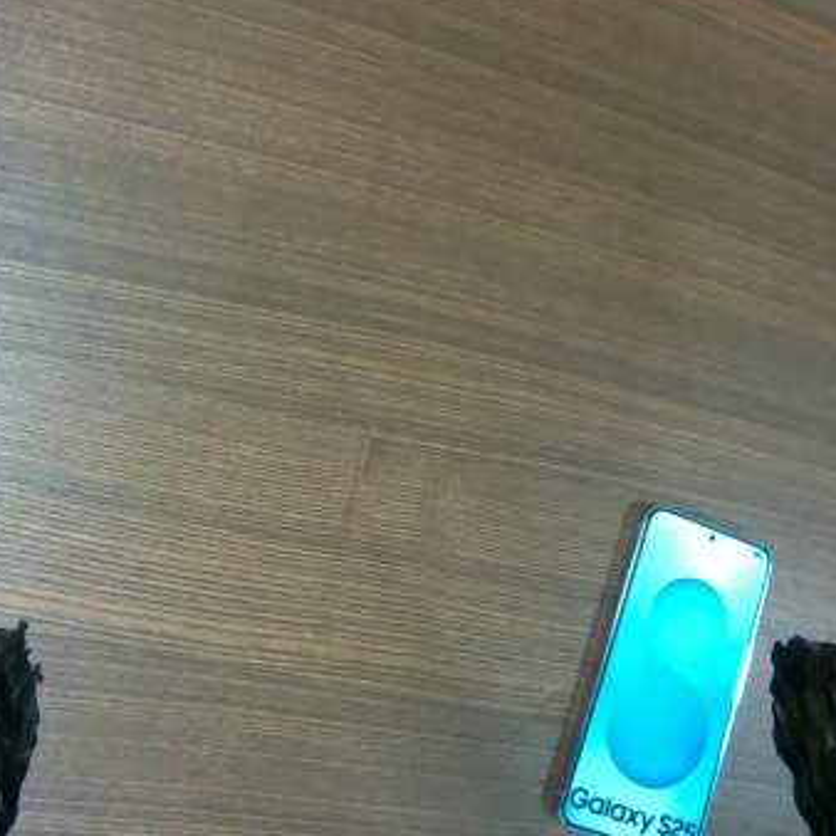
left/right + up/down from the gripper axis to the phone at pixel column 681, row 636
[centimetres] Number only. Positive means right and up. [+11.9, -19.0]
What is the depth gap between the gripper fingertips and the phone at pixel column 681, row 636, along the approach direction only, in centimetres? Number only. 21.0
